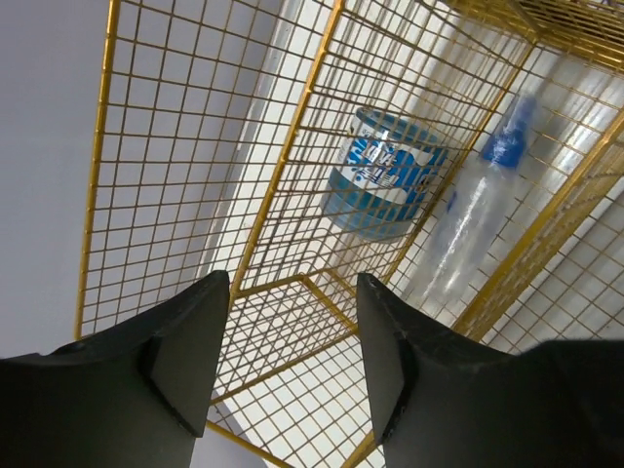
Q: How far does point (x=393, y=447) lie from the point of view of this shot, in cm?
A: 8.7 centimeters
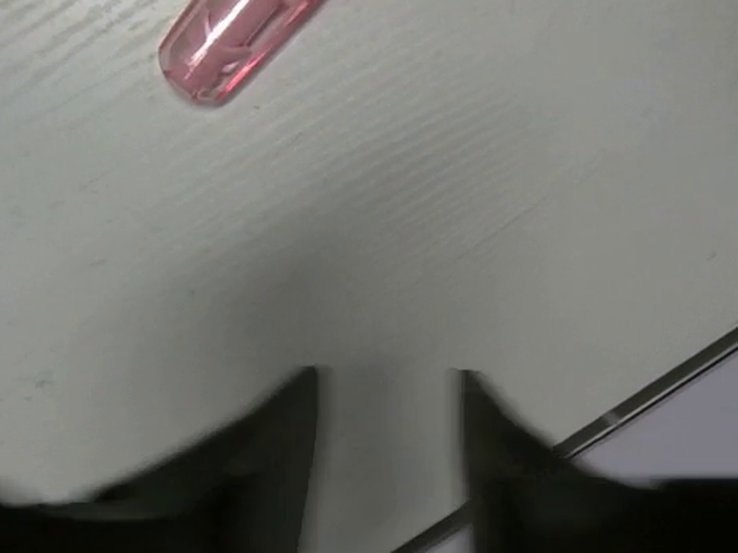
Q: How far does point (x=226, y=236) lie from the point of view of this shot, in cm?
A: 19.8 centimeters
